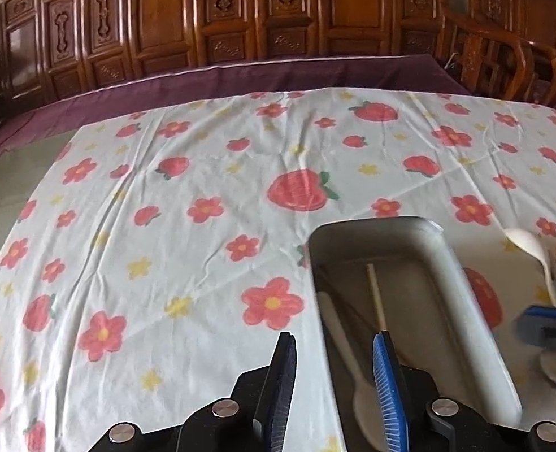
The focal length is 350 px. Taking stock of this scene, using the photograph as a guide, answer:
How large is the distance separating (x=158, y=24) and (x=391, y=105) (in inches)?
39.21

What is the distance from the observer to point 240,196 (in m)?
0.418

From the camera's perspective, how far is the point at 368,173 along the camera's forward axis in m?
0.433

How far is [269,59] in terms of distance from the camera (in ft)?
3.818

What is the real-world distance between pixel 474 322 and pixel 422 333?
54mm

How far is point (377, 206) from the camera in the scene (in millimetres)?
385

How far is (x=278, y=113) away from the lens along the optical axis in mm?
570

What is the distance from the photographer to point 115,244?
1.248ft

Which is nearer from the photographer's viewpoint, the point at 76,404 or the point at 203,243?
the point at 76,404

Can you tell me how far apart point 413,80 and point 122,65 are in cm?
106.2

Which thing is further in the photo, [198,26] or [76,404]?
[198,26]

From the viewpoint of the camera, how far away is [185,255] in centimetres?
35.8

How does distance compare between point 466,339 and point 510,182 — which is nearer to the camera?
point 466,339

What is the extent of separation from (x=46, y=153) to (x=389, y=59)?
1.076 metres

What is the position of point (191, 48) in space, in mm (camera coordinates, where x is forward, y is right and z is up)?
(1140, -340, 653)

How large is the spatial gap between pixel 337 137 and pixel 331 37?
827mm

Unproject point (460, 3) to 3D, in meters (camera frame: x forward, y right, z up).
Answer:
(1.024, 0.660, 0.903)

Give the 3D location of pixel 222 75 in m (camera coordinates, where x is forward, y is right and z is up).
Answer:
(1.045, -0.191, 0.483)

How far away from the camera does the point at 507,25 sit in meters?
0.996

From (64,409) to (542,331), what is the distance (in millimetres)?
369

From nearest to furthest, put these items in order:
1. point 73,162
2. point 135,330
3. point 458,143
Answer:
point 135,330, point 458,143, point 73,162

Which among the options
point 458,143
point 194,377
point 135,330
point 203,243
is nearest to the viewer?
point 194,377

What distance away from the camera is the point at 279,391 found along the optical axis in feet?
0.294
